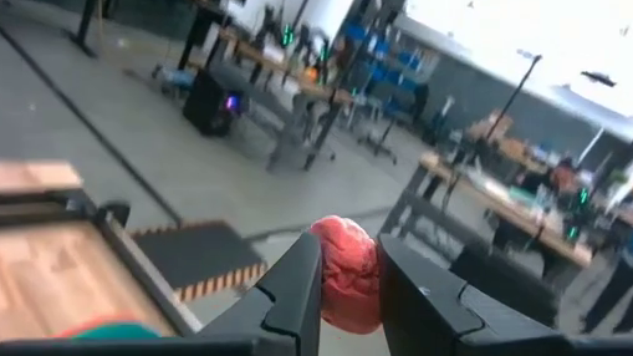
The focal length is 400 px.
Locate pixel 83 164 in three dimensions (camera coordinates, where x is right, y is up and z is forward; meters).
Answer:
(-1.377, 0.077, 2.397)

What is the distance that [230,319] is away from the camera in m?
0.064

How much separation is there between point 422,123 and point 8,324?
471.8 cm

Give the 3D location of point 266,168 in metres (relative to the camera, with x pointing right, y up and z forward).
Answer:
(-0.446, 0.084, 3.657)

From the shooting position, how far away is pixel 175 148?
10.349 ft

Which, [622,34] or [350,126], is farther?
[350,126]

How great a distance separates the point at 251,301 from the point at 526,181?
3.579 meters

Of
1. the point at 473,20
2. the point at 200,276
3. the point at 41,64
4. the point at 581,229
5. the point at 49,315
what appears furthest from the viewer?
the point at 473,20

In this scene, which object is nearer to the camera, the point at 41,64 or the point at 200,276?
the point at 200,276

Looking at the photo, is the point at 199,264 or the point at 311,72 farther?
the point at 311,72

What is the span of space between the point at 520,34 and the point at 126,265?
176.24 inches

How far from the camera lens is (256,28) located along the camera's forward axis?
399.0cm

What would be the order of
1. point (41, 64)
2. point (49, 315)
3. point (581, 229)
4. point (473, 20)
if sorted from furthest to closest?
point (473, 20) > point (41, 64) > point (581, 229) > point (49, 315)

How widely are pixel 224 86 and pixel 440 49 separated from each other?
8.433 feet

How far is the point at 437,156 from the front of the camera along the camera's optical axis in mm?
3042

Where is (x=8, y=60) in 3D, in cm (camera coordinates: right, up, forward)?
(-237.8, 90.6, 311.4)

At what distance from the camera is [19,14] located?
415.1 cm

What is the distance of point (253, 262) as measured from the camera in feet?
7.513

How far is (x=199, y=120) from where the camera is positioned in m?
3.649

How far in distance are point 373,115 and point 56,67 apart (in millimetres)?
3455

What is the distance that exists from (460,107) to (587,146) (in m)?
1.304

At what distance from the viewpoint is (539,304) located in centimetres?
225.1

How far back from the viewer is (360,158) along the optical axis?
5.199m
